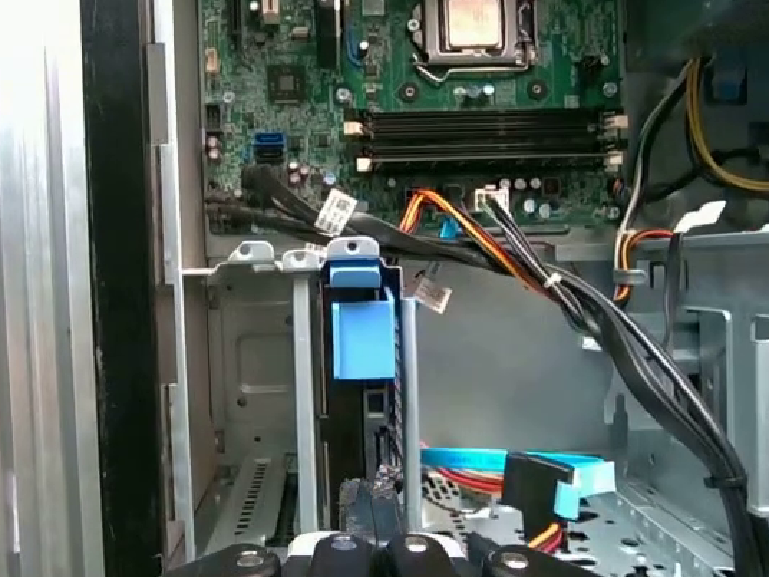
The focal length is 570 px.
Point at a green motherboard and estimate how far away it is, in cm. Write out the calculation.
Pixel: (269, 82)
Edge pixels: (203, 81), (620, 81)
Size in the image = 620 − 203 = 417 px
Actual size ≈ 24.4 cm
Depth = focal length × actual size ÷ size in the image = 570 × 24.4 ÷ 417 = 33.4 cm
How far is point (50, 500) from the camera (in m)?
0.350
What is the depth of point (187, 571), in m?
0.100
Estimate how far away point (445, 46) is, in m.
0.324
